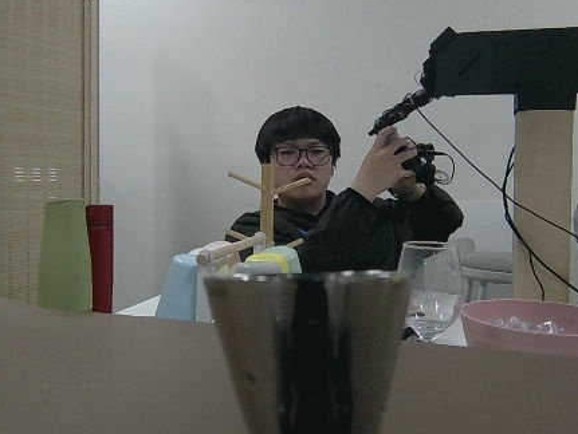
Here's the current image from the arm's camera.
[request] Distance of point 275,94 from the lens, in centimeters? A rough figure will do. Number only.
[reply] 257
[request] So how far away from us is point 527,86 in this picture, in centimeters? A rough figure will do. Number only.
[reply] 117
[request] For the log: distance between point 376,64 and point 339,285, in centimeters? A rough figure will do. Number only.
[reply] 247
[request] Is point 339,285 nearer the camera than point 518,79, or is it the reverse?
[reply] point 339,285
